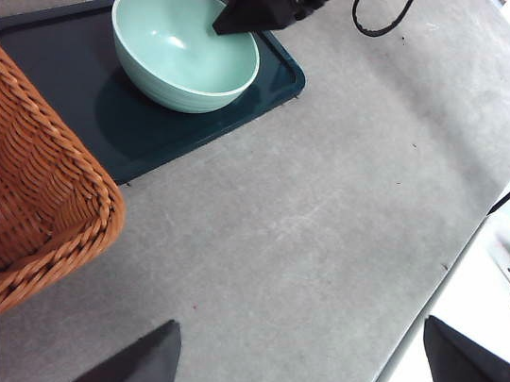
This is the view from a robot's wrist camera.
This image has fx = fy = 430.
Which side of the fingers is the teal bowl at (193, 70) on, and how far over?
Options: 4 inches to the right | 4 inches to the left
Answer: 4 inches to the left
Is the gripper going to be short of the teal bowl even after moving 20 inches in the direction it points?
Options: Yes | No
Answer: No
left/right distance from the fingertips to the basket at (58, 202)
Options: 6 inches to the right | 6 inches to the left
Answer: 6 inches to the left
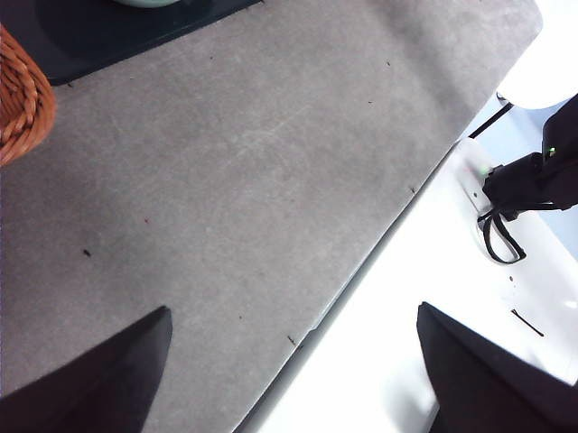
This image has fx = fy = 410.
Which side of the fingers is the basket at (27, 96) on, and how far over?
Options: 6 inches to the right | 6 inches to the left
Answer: 6 inches to the left
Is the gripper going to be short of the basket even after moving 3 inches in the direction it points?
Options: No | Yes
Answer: Yes
